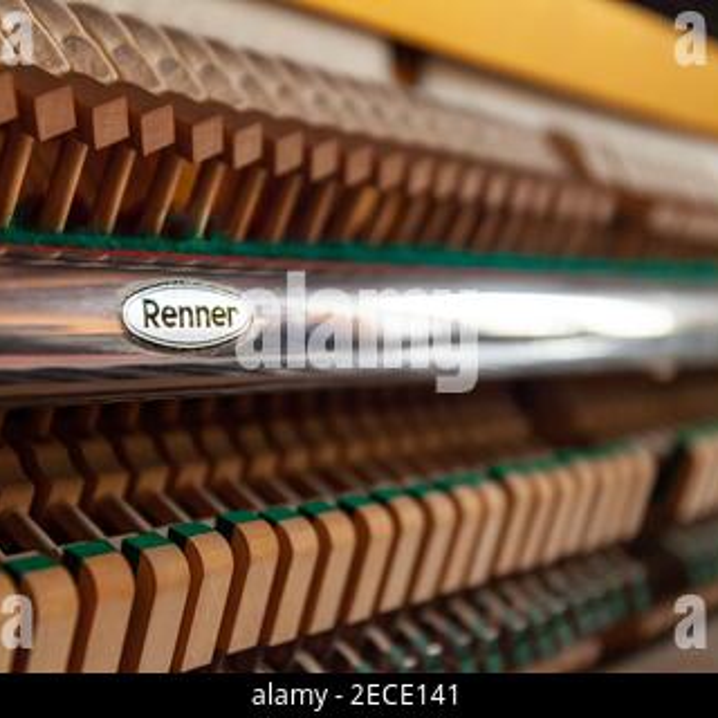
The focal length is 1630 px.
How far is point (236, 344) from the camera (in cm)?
37.4
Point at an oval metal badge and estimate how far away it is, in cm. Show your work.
Pixel: (187, 315)
Edge pixels: (122, 313), (252, 317)
Apparent span = √((252 − 122)² + (317 − 313)²) = 130 px
Real span ≈ 2.9 cm
Depth = focal length × real span ÷ apparent span = 1630 × 2.9 ÷ 130 = 36.4 cm
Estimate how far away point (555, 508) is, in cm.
47.8
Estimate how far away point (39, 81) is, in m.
0.345
